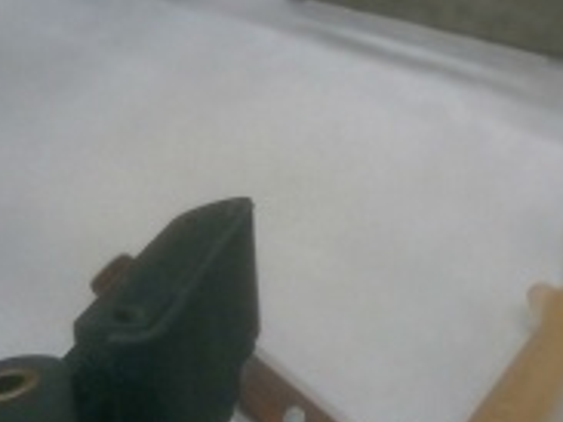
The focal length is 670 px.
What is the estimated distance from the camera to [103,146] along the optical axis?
0.944ft

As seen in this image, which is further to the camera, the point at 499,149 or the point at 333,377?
the point at 499,149

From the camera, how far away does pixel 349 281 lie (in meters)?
0.214

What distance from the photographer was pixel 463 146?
0.777 feet

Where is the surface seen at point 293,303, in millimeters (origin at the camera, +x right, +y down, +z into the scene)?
(5, 29, 215)

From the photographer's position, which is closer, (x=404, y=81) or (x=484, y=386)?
(x=484, y=386)

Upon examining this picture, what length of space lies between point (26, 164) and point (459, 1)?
0.614 feet

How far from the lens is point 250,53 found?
304mm

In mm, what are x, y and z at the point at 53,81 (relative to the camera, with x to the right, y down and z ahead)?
(-102, -59, 327)

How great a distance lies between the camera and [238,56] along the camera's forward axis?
11.99 inches

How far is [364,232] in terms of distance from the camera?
22.4 cm

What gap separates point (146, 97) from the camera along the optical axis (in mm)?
302

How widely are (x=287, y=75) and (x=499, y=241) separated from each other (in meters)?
0.125

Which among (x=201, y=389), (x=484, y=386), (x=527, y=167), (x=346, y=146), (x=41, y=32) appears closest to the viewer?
(x=201, y=389)

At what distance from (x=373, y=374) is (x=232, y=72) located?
158 millimetres

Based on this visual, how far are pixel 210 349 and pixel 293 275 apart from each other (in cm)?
13.9

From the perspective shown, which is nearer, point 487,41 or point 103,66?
point 487,41

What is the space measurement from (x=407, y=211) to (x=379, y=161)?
0.086ft

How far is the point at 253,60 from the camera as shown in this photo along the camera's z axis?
0.301 meters

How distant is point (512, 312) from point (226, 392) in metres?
0.127

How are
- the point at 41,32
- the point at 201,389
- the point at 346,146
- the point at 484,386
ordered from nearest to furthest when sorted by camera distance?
the point at 201,389
the point at 484,386
the point at 346,146
the point at 41,32

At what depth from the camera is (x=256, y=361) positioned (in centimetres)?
19.6

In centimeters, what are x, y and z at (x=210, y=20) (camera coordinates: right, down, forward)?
(-3.2, -9.1, 32.9)
